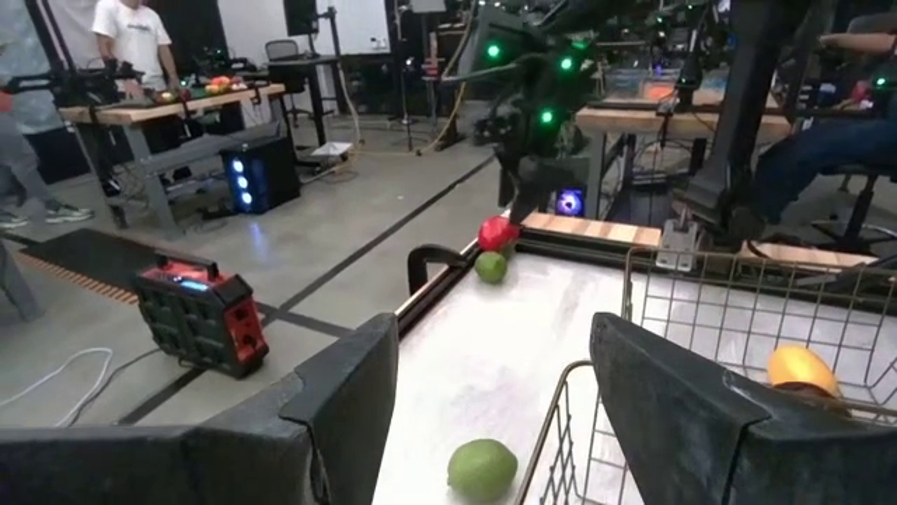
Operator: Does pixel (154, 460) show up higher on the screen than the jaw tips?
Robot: No.
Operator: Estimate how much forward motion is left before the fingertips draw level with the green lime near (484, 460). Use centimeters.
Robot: 20.4cm forward.
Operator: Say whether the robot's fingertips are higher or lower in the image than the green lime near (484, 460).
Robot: Higher.
